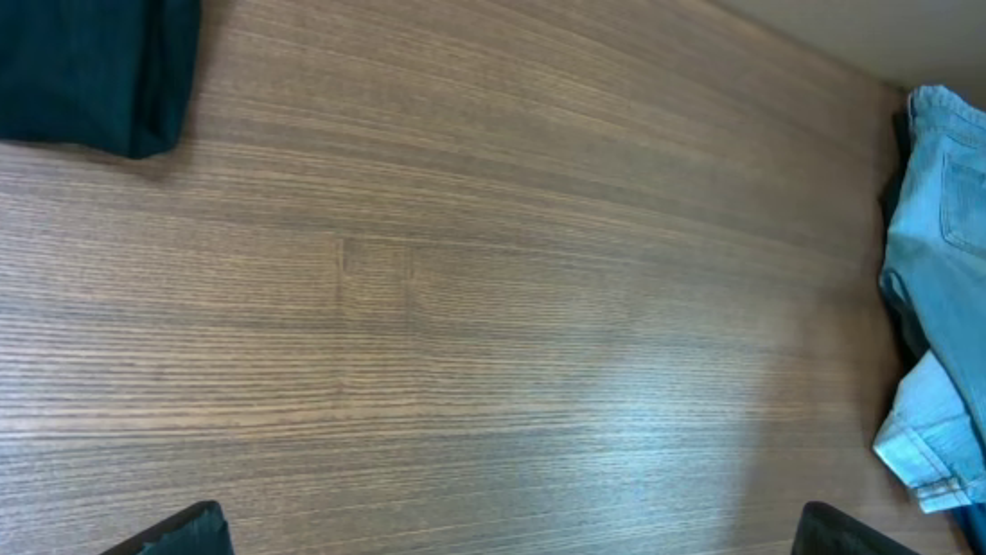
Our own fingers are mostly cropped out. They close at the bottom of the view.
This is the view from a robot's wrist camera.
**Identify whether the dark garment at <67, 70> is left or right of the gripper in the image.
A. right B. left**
B

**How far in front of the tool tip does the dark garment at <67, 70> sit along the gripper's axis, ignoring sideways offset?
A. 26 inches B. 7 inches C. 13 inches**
B

